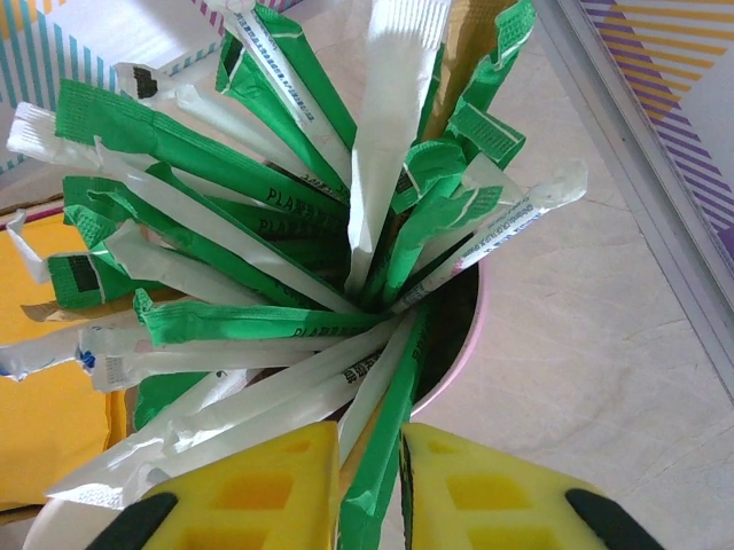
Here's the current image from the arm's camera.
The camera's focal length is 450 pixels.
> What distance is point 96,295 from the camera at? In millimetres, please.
Looks like 117 millimetres.
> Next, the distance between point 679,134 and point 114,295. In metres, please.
0.353 metres
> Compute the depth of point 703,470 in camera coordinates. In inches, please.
Estimated at 10.1 inches.
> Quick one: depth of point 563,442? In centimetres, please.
Close to 27.4 centimetres.
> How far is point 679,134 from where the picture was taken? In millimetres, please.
About 304 millimetres from the camera.
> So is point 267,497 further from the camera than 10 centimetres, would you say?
no
